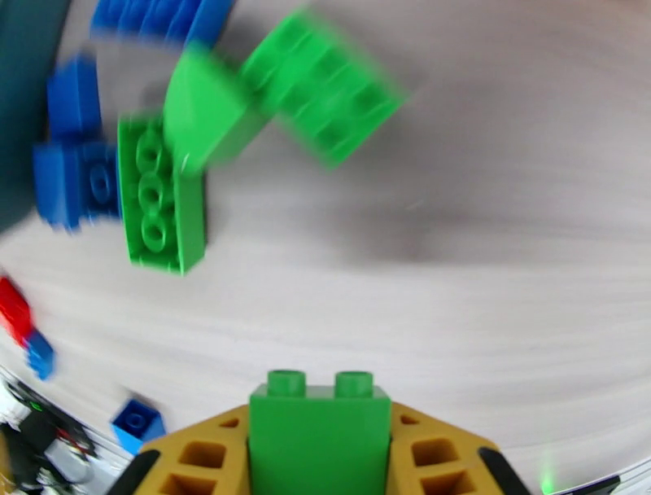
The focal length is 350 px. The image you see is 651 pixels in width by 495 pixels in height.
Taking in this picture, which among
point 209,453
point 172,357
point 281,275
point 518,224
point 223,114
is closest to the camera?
point 209,453

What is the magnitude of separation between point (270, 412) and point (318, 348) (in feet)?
0.301

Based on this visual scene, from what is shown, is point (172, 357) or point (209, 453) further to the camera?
point (172, 357)

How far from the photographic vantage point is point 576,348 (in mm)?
128

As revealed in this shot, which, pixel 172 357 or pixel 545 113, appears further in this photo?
pixel 172 357

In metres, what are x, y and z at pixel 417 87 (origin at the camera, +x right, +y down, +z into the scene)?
(0.033, -0.057, 0.106)

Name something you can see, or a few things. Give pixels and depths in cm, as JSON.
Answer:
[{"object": "table", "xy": [489, 269], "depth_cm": 12.5}, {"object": "green brick", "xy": [320, 431], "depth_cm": 6.4}]

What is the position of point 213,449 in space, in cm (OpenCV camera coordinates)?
(-2.6, 4.6, 6.7)

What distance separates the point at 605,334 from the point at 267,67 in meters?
0.191

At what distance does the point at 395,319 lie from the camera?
14.1 centimetres

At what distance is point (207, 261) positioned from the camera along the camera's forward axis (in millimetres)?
150

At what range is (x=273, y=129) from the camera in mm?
122

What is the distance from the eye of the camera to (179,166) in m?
0.112

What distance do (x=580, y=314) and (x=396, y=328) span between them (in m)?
0.091

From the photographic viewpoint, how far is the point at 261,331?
158mm

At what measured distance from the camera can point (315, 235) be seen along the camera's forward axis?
0.134 m

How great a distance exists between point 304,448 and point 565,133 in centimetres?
13.4

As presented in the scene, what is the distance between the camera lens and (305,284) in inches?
5.65
